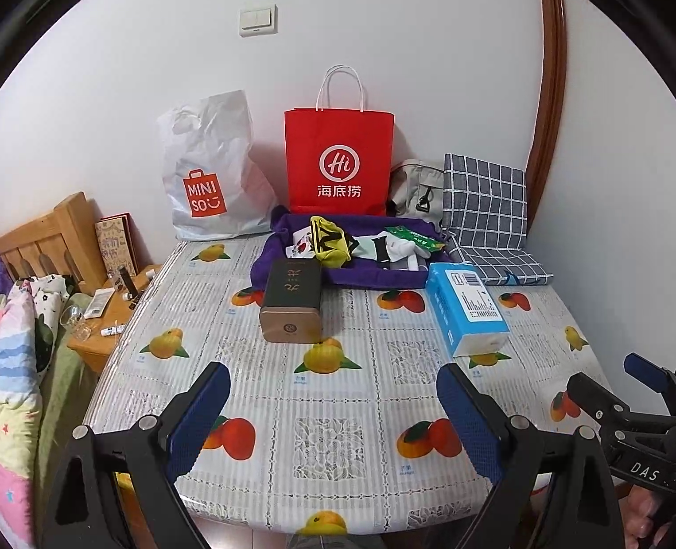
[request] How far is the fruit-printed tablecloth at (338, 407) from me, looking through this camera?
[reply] ~12 inches
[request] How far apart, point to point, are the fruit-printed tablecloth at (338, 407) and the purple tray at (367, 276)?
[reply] ~9 inches
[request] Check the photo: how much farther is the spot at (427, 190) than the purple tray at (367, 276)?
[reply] ~6 inches
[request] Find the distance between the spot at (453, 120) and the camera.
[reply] ~24 inches
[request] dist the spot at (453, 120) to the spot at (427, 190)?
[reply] ~9 inches
